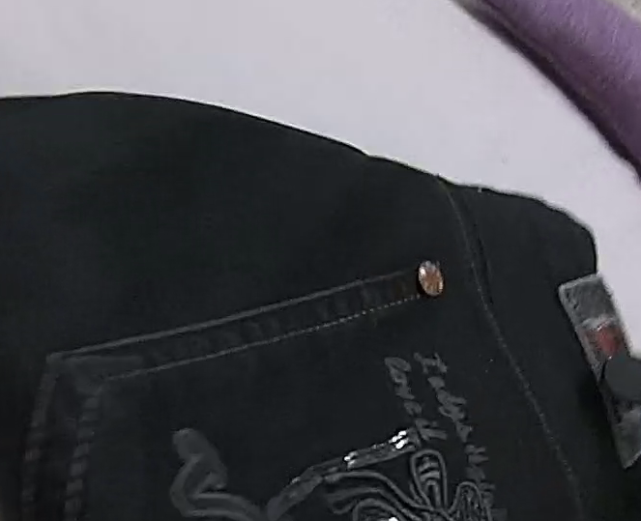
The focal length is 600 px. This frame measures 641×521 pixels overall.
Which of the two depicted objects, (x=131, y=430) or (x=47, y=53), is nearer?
(x=131, y=430)

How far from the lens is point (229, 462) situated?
0.373 ft

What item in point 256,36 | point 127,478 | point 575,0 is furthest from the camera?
point 575,0

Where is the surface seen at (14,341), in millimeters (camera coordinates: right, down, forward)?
(-62, 14, 110)

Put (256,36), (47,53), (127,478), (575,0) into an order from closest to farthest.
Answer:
(127,478), (47,53), (256,36), (575,0)

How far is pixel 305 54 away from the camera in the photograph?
0.313 m

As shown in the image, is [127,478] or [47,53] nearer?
[127,478]

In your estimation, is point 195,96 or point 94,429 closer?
point 94,429

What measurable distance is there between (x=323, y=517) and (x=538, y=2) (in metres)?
0.595

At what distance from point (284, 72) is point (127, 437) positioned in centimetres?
22.5

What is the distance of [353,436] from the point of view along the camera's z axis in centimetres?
13.5

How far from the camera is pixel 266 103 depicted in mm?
261

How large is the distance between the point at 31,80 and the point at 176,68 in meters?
0.065

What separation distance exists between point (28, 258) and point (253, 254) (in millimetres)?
57

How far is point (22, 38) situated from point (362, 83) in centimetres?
17.9

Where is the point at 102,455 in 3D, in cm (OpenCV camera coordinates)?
(-4.0, 3.5, 10.0)

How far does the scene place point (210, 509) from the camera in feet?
0.342

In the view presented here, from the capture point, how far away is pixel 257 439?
121 millimetres

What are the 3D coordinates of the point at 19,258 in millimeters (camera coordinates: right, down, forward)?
(-66, -3, 122)

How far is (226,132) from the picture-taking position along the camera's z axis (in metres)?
0.175

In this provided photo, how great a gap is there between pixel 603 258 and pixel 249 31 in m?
0.275

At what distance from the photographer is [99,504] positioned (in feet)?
0.309

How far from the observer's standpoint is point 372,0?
0.435m
